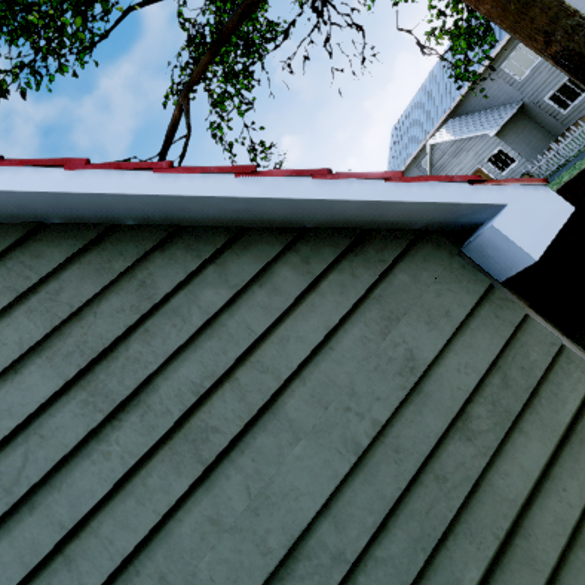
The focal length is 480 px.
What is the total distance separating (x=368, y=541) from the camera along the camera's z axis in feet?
7.40

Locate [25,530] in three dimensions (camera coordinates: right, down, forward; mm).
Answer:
(-1131, 1012, 1877)

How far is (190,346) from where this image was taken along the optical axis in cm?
237

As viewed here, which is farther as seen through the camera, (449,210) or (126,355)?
(449,210)

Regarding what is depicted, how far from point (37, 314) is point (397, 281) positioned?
1.96 m

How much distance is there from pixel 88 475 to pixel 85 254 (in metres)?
1.10

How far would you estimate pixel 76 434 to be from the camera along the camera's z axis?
2.06 metres

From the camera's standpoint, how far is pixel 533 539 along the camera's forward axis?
8.10ft

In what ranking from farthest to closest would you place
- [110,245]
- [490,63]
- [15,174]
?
[490,63]
[110,245]
[15,174]

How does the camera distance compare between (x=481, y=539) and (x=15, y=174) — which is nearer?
(x=15, y=174)

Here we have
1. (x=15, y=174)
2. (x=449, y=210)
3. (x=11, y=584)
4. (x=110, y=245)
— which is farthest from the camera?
(x=449, y=210)

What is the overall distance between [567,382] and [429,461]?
3.19 ft

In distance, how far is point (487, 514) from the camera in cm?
245

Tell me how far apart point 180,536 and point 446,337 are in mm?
1711

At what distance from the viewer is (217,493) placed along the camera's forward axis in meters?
2.15

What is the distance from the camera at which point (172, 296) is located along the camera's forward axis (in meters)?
2.44

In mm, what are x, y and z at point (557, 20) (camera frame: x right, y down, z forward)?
(2406, -2522, 4786)

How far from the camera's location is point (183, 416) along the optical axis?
2.24 m

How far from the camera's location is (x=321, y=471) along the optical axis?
2.30m

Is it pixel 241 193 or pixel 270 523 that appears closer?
pixel 270 523

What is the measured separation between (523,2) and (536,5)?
0.12m

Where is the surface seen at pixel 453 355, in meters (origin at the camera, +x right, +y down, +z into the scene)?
(0.85, 0.34, 2.74)

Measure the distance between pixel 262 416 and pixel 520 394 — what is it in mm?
1416
